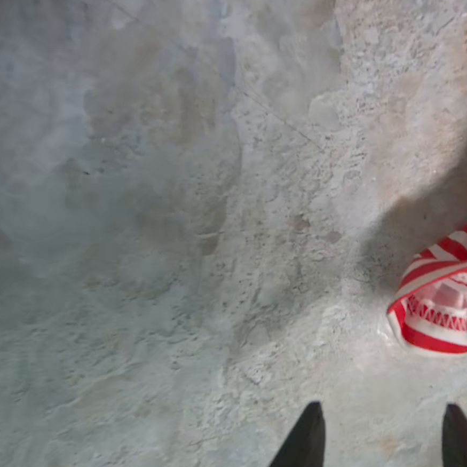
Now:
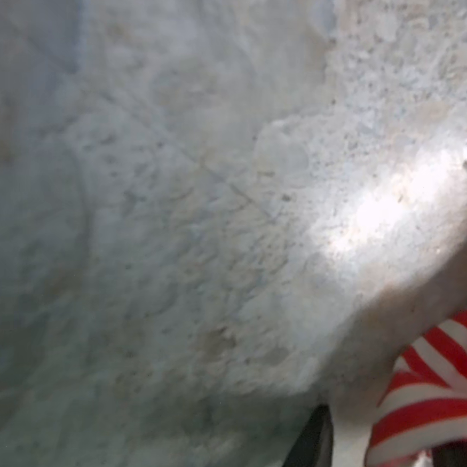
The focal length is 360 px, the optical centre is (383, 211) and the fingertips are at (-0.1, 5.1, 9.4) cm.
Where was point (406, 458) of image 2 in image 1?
[410, 298]
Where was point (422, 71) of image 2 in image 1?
[399, 55]
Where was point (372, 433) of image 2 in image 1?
[393, 288]
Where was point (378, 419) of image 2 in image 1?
[401, 280]
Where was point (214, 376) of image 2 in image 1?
[300, 243]
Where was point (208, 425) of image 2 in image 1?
[299, 276]
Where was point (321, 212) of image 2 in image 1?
[349, 146]
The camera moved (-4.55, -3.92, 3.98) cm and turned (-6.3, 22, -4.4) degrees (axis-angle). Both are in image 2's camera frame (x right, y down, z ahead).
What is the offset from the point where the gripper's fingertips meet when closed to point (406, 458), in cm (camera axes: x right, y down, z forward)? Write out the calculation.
In image 1: (410, 298)
Lens distortion: small
With the camera's turn undone = (410, 298) rotated by (6.3, -22, 4.4) degrees = (263, 256)
Parallax in y = 256 - 458 = -202 px
Pixels from centre = 256 - 211 = 45 px
Depth = (focal length * move down - pixels from centre * move ahead) / parallax = (360 * (-3.92) - 45 * 3.98) / (-202) = (-1411.2 - 179.1) / (-202) = -1590.3 / (-202) = 7.9 cm
Right of the camera ~ 0.5 cm
Down from the camera ~ 5.0 cm
From the fingertips = (right, down, depth) - fingertips = (0.5, 5.0, 7.9) - (-0.1, 5.1, 9.4) = (0.6, -0.1, -1.5) cm
Is that point where the fingertips would close? yes
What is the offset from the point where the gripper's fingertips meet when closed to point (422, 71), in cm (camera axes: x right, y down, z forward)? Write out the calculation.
In image 1: (399, 55)
Lens distortion: small
With the camera's turn undone = (399, 55) rotated by (6.3, -22, 4.4) degrees = (268, -9)
Parallax in x = 268 - 422 = -154 px
Pixels from centre = 268 - 383 = -115 px
Depth = (focal length * move right - pixels from centre * move ahead) / parallax = (360 * (-4.55) - (-115) * 3.98) / (-154) = (-1638 - (-457.7)) / (-154) = -1180.3 / (-154) = 7.7 cm
Right of the camera ~ 0.8 cm
Down from the camera ~ -2.8 cm
From the fingertips = (right, down, depth) - fingertips = (0.8, -2.8, 7.7) - (-0.1, 5.1, 9.4) = (0.9, -7.9, -1.7) cm
Is that point where the fingertips would close? no
